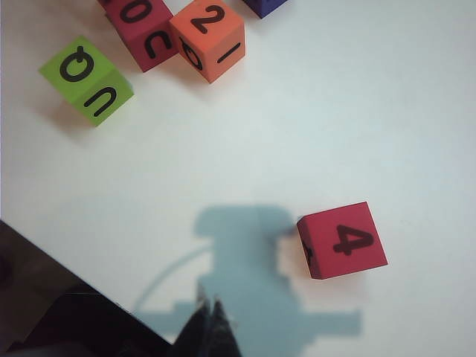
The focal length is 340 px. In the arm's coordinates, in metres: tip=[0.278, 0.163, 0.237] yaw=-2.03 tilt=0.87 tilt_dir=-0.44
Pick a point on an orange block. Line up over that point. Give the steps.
Orange block: pixel (207, 29)
Spot straight below the gripper: (238, 295)
Offset right in the picture: about -0.032 m
Offset up in the picture: about 0.232 m
Picture right, in the arm's axes = (cos(yaw), sin(yaw)) = (cos(-2.03), sin(-2.03)) = (-0.443, -0.896)
Picture up, in the arm's axes = (-sin(yaw), cos(yaw)) = (0.896, -0.443)
Move = offset right * picture right + offset up * picture up = -0.032 * (-0.443, -0.896) + 0.232 * (0.896, -0.443) = (0.222, -0.074) m
Goal = tip + move = (0.278, 0.163) + (0.222, -0.074) = (0.500, 0.089) m
Length of the move = sqrt(0.222^2 + (-0.074)^2) = 0.234 m
Lined up to begin with (within 0.02 m)? 0.234 >= 0.02, so no
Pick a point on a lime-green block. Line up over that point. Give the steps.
Lime-green block: pixel (109, 93)
Spot straight below the gripper: (238, 295)
Offset right in the picture: about -0.126 m
Offset up in the picture: about 0.181 m
Picture right, in the arm's axes = (cos(yaw), sin(yaw)) = (cos(-2.03), sin(-2.03)) = (-0.443, -0.896)
Picture up, in the arm's axes = (-sin(yaw), cos(yaw)) = (0.896, -0.443)
Move = offset right * picture right + offset up * picture up = -0.126 * (-0.443, -0.896) + 0.181 * (0.896, -0.443) = (0.218, 0.033) m
Goal = tip + move = (0.278, 0.163) + (0.218, 0.033) = (0.496, 0.196) m
Length of the move = sqrt(0.218^2 + 0.033^2) = 0.220 m
Lined up to begin with (within 0.02 m)? 0.220 >= 0.02, so no
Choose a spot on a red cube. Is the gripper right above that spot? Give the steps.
Red cube: pixel (339, 237)
Spot straight below the gripper: (238, 295)
Offset right in the picture: about 0.078 m
Offset up in the picture: about 0.044 m
Picture right, in the arm's axes = (cos(yaw), sin(yaw)) = (cos(-2.03), sin(-2.03)) = (-0.443, -0.896)
Picture up, in the arm's axes = (-sin(yaw), cos(yaw)) = (0.896, -0.443)
Move = offset right * picture right + offset up * picture up = 0.078 * (-0.443, -0.896) + 0.044 * (0.896, -0.443) = (0.005, -0.089) m
Goal = tip + move = (0.278, 0.163) + (0.005, -0.089) = (0.283, 0.074) m
Length of the move = sqrt(0.005^2 + (-0.089)^2) = 0.089 m
Lined up (within 0.02 m)? 0.089 >= 0.02, so no
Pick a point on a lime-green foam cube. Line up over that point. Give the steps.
Lime-green foam cube: pixel (82, 74)
Spot straight below the gripper: (238, 295)
Offset right in the picture: about -0.142 m
Offset up in the picture: about 0.186 m
Picture right, in the arm's axes = (cos(yaw), sin(yaw)) = (cos(-2.03), sin(-2.03)) = (-0.443, -0.896)
Picture up, in the arm's axes = (-sin(yaw), cos(yaw)) = (0.896, -0.443)
Move = offset right * picture right + offset up * picture up = -0.142 * (-0.443, -0.896) + 0.186 * (0.896, -0.443) = (0.230, 0.045) m
Goal = tip + move = (0.278, 0.163) + (0.230, 0.045) = (0.508, 0.208) m
Length of the move = sqrt(0.230^2 + 0.045^2) = 0.234 m
Lined up to begin with (within 0.02 m)? 0.234 >= 0.02, so no
